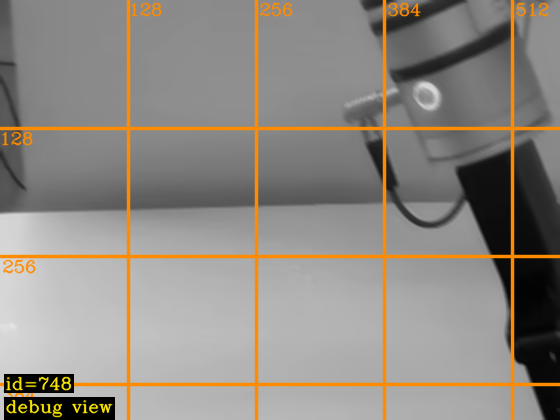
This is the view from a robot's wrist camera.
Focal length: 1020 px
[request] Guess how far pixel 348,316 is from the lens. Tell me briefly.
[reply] Roughly 0.664m.
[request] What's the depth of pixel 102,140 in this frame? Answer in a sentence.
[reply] It's roughly 0.802m from the lens.
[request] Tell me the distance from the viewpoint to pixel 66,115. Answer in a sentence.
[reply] It's about 0.791m away.
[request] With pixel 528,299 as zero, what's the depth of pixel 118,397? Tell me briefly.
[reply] 0.106m farther.
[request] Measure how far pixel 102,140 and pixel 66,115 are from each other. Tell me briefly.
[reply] Roughly 0.034m.
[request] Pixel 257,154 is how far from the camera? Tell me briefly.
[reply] Roughly 0.809m.
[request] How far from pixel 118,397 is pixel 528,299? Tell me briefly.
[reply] Straight line: 0.239m.
